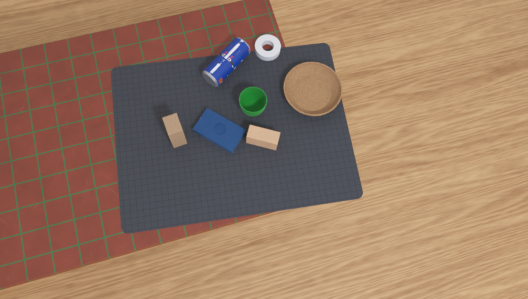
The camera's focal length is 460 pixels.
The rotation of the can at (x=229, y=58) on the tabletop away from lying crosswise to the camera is 51°.
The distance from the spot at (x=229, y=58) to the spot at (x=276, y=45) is 0.14 m.
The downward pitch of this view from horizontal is 72°.
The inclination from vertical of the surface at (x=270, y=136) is 90°.
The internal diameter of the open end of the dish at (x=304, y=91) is 0.14 m.
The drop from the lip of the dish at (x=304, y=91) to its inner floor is 0.03 m.
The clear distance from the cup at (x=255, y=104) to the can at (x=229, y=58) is 0.07 m.
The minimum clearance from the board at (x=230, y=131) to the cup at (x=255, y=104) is 0.03 m.
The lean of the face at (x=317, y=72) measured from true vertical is 49°.
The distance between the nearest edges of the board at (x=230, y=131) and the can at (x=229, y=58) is 0.06 m.
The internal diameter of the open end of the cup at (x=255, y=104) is 0.06 m.
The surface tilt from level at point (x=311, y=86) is 0°.
